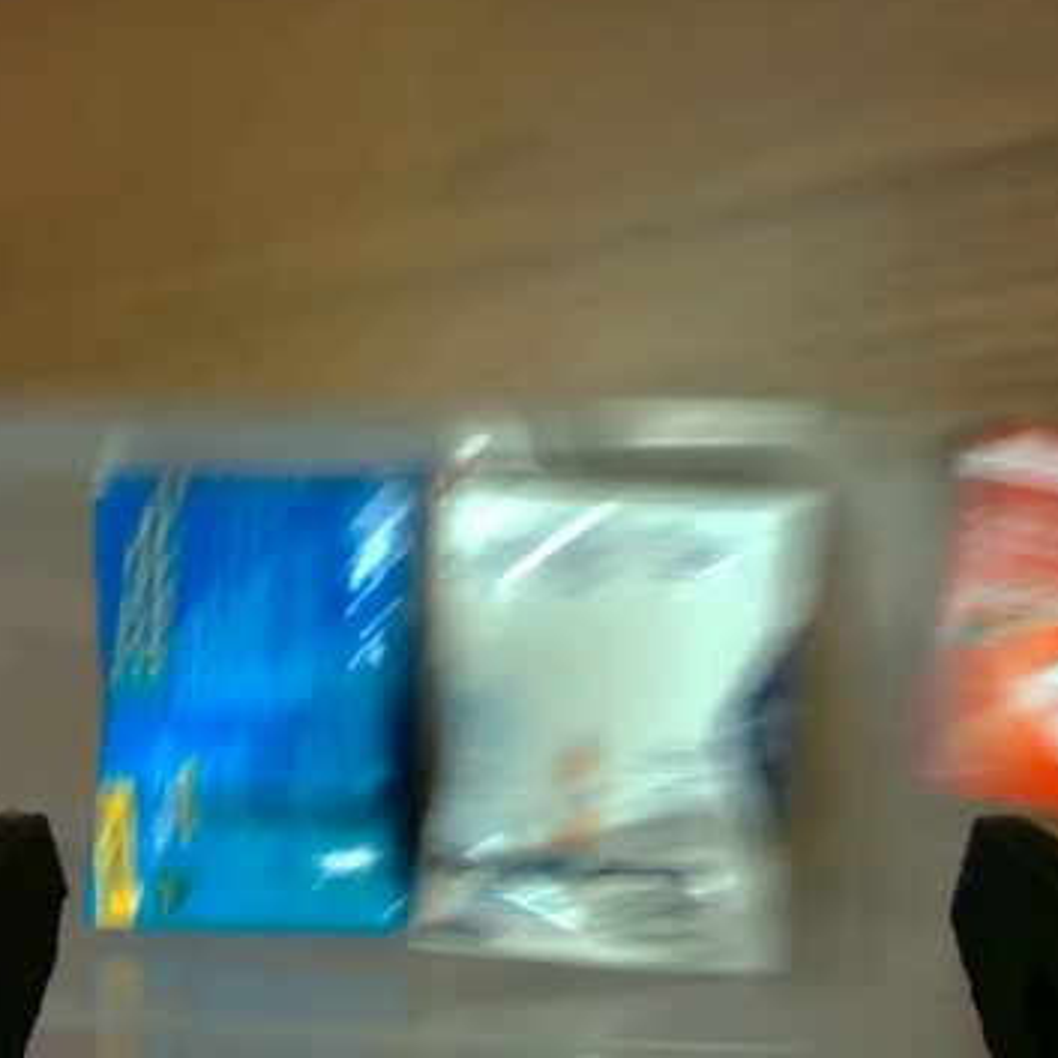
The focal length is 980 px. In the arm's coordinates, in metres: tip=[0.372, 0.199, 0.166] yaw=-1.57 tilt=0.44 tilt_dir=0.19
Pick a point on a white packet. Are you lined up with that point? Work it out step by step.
White packet: at (618, 588)
Going straight down, the gripper lands at: (544, 673)
Gap right in the picture ≈ 0.016 m
Gap up in the picture ≈ 0.020 m
Picture right, in the arm's axes = (cos(yaw), sin(yaw)) = (cos(-1.57), sin(-1.57)) = (0.001, -1.000)
Picture up, in the arm's axes = (-sin(yaw), cos(yaw)) = (1.000, 0.001)
Move = gap right × picture right + gap up × picture up = 0.016 × (0.001, -1.000) + 0.020 × (1.000, 0.001) = (0.020, -0.016) m
New position = tip + move = (0.372, 0.199) + (0.020, -0.016) = (0.392, 0.183) m
Distance to move = √(0.020² + (-0.016)²) = 0.026 m
Lined up (within 0.02 m)? 0.026 ≥ 0.02, so no
